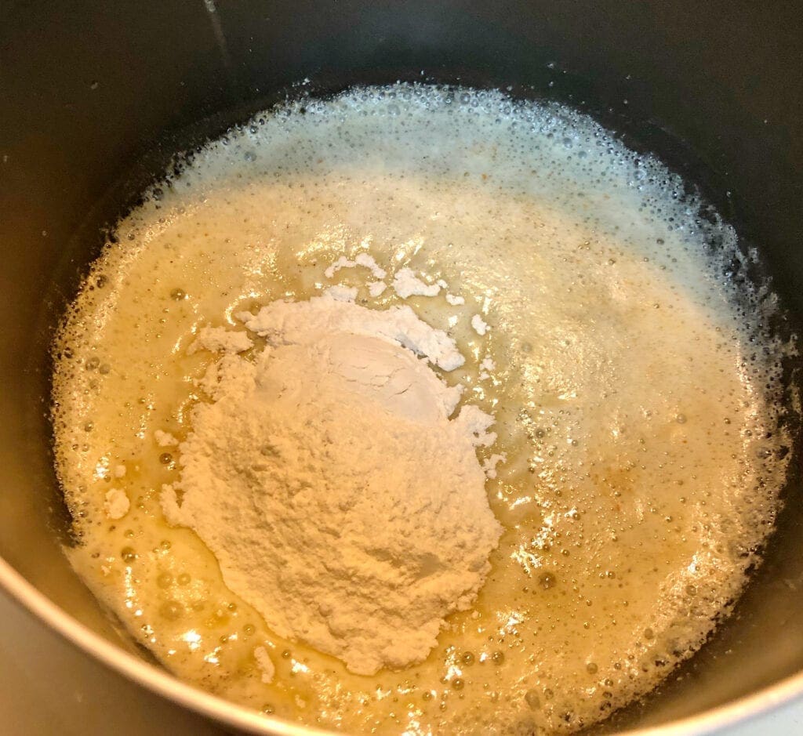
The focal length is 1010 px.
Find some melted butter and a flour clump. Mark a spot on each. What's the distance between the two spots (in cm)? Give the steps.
Melted butter: at (560, 396), depth ≈ 25.2 cm
Flour clump: at (341, 479), depth ≈ 22.3 cm
Gap across the image ≈ 5.5 cm
Depth gap = 25.2 - 22.3 = 2.9 cm
Straight-line distance = sqrt(gap across the image^2 + depth gap^2) = sqrt(5.5^2 + 2.9^2) = 6.2 cm
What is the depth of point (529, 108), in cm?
28.8
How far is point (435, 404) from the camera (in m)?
0.242
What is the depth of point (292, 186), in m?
0.276
